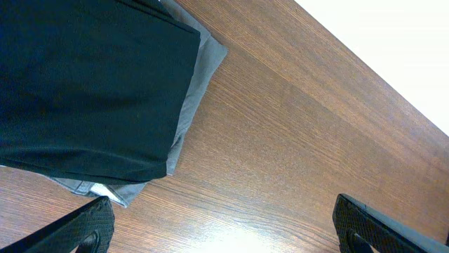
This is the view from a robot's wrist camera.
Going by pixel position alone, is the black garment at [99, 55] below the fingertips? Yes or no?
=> No
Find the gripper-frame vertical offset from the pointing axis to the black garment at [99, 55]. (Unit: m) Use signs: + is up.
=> 0.037
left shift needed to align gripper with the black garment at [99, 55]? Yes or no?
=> Yes
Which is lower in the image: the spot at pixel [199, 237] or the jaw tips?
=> The spot at pixel [199, 237]
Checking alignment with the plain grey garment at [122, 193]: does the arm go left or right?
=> left
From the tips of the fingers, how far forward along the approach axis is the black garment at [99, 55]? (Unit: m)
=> 0.160
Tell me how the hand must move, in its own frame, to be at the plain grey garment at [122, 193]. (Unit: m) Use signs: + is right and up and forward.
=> -0.130, -0.130, 0.149
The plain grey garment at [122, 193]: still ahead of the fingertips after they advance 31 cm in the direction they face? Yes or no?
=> No
